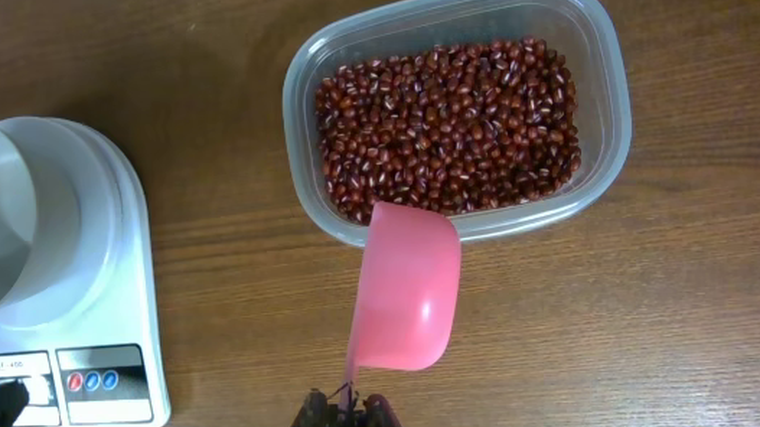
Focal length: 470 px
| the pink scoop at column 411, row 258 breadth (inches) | 0.9 |
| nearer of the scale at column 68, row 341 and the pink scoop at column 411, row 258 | pink scoop |
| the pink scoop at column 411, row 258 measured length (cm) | 3.9 |
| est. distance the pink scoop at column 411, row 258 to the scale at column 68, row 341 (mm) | 308 |
